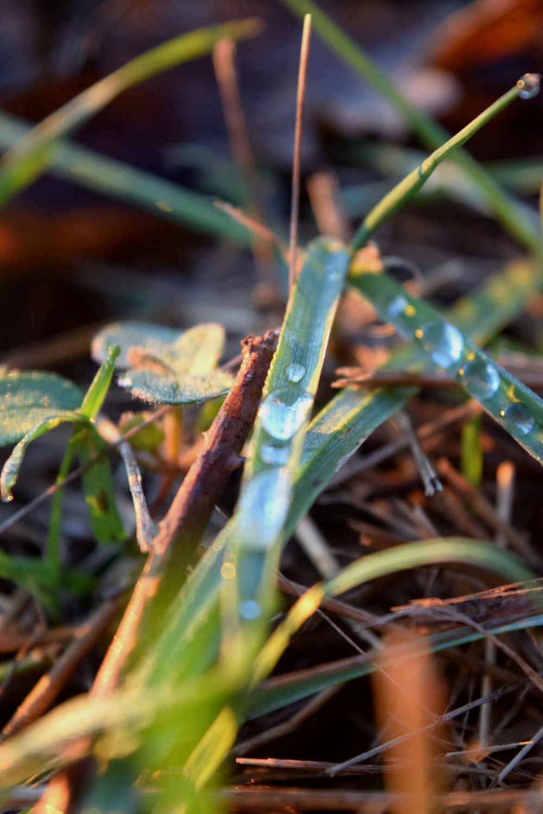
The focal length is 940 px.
> the thin brown stick seen at column 192, row 504 how wide
Use cm. Leave out the unit.
0.4
> the small green leaf seen at column 99, row 488, width
Use cm. Leave out the unit.
0.4
> How long does the fuzzy leaf seen at column 175, row 386 measure from end to end in cm? Leave out the unit.
1.3
> The fuzzy leaf seen at column 175, row 386 is how far from the thin brown stick seen at column 192, row 504 in cm? Leave out the unit.
1.9
